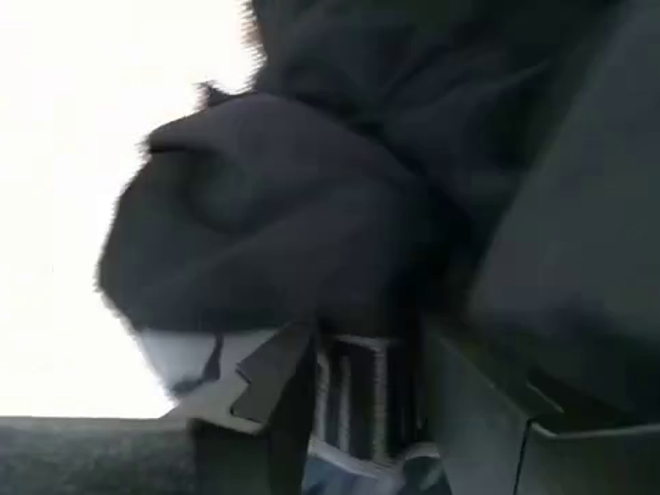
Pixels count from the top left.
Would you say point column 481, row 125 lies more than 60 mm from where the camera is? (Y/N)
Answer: Y
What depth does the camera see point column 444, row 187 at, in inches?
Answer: It's roughly 4.2 in from the lens.
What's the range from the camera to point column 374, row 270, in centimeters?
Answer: The depth is 10.1 cm.
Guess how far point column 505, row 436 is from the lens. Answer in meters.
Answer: It's roughly 0.063 m from the lens.
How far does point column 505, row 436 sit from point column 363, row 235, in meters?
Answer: 0.052 m or so.
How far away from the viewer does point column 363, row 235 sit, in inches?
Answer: 4.0 in from the camera.
